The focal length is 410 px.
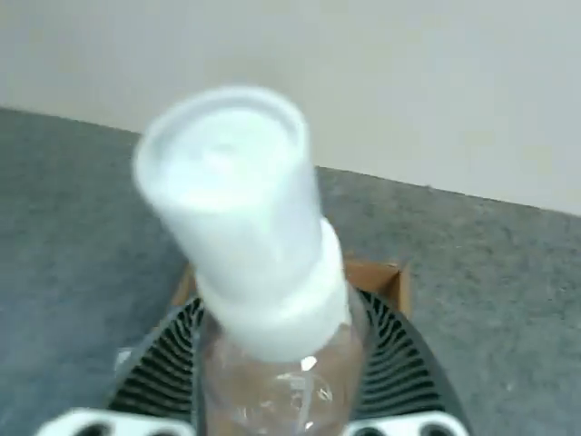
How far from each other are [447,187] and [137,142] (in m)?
0.326

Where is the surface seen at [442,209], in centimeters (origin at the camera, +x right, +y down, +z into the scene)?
(13.1, -0.8, 37.8)

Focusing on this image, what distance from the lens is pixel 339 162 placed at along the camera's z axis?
1.331 feet

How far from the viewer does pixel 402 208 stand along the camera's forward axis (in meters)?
0.380

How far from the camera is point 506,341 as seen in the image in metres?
0.295

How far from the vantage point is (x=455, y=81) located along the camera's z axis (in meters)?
0.313

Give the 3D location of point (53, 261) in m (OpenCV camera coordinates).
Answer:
(-0.208, 0.036, 0.345)

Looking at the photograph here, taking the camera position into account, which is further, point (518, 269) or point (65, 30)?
point (65, 30)

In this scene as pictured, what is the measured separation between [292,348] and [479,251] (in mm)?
292

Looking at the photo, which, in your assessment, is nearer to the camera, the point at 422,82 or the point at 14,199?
the point at 422,82

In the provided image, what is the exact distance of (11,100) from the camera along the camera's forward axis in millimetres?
480

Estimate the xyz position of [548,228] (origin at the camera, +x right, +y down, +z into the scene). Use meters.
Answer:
(0.218, 0.009, 0.362)

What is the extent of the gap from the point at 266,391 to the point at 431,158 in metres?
0.312

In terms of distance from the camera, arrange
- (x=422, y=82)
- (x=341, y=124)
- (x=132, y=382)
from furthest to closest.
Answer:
(x=341, y=124) → (x=422, y=82) → (x=132, y=382)

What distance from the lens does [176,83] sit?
391 millimetres

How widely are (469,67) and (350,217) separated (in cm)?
15.2

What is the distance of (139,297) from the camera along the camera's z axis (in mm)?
321

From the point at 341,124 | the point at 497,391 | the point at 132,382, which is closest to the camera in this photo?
the point at 132,382

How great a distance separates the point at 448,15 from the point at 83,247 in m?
0.338

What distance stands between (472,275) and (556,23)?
0.614 ft

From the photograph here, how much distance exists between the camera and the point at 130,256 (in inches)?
13.66

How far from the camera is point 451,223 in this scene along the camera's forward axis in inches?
14.44

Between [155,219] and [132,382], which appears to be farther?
[155,219]
